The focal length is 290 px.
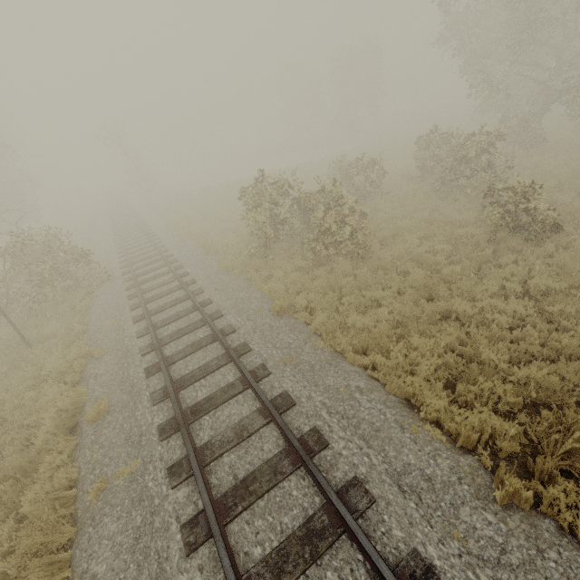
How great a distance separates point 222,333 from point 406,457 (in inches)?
208

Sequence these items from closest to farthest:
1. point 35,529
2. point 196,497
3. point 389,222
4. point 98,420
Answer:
point 196,497 → point 35,529 → point 98,420 → point 389,222

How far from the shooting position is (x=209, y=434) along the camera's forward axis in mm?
5508

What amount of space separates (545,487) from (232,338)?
6634mm

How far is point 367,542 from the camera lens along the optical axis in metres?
3.53

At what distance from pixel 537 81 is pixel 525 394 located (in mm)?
22265

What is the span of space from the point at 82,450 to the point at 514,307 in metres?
10.1

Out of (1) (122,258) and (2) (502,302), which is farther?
(1) (122,258)

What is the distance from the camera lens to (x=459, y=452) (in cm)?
463

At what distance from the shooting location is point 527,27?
47.7 feet

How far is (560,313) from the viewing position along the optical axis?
6.74 m

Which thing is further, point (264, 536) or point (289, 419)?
point (289, 419)

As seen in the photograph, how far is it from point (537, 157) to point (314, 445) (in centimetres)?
2093

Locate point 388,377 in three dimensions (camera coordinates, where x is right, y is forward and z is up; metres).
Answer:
(2.12, 6.25, -1.88)

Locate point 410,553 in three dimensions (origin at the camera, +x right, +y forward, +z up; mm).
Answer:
(1459, 3496, -3174)

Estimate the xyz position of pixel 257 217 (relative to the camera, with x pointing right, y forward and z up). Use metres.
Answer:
(-1.32, 11.90, 2.96)

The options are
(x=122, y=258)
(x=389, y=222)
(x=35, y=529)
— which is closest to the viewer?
(x=35, y=529)

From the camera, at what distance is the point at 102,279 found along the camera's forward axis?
1363cm

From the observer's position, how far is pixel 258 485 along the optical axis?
14.8ft

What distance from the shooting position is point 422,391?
5.77 metres

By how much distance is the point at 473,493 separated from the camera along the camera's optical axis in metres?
4.04

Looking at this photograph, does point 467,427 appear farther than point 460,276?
No
